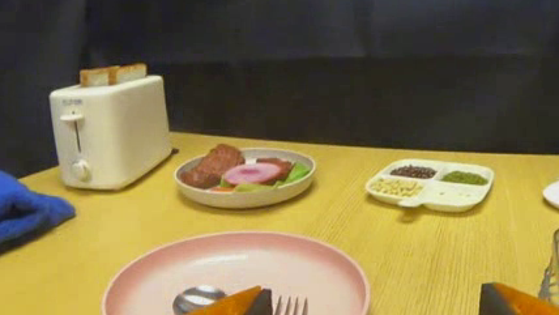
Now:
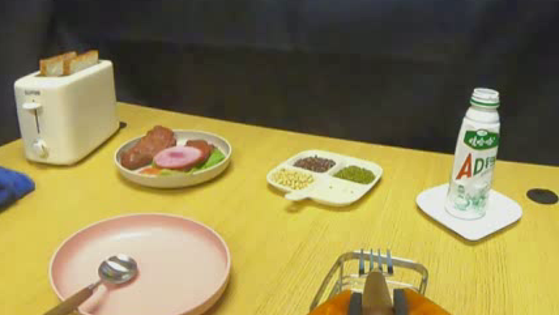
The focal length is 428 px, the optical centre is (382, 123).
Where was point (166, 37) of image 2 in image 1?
[218, 54]
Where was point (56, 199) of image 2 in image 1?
[103, 227]
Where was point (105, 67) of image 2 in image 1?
[154, 81]
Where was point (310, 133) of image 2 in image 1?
[392, 147]
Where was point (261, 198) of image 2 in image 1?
[364, 210]
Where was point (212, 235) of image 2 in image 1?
[325, 250]
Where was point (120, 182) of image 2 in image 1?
[184, 205]
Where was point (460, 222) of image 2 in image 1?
out of view
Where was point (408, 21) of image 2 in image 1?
[489, 13]
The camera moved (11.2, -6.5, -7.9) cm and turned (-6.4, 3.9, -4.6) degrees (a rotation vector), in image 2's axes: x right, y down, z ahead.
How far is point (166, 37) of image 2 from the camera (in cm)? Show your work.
In image 1: (218, 54)
Lens distortion: too large to triangulate
Depth by eye ≈ 89.6 cm
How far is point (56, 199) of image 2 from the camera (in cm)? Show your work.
In image 1: (103, 227)
Lens distortion: too large to triangulate
Depth by eye ≈ 50.6 cm
